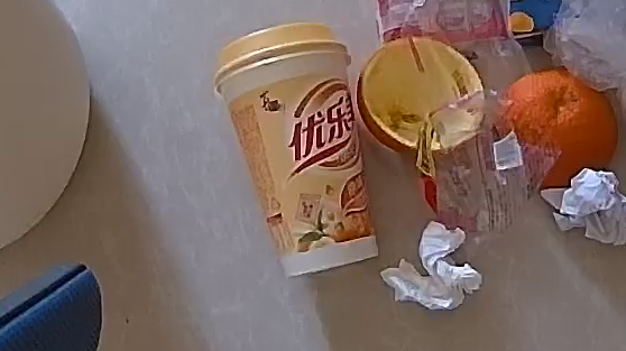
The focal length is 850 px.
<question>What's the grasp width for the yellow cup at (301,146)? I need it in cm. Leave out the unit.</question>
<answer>7</answer>
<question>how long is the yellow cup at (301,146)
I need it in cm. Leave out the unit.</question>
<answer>14</answer>
